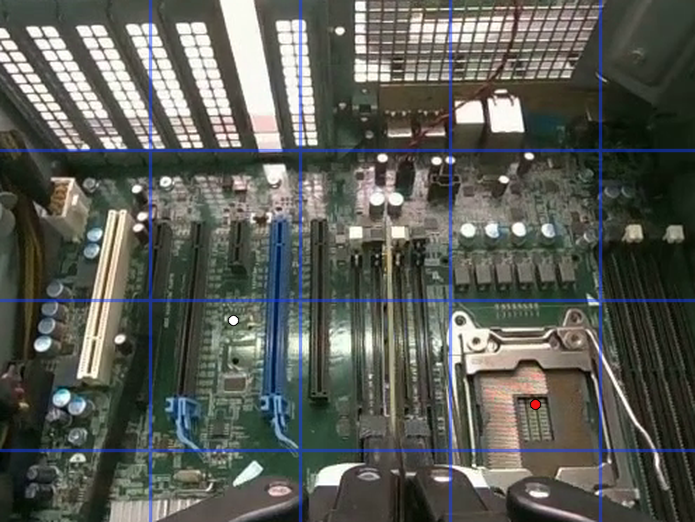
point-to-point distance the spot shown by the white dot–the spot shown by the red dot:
14.7 centimeters
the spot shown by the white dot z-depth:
27.0 centimeters
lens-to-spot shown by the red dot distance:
24.9 centimeters
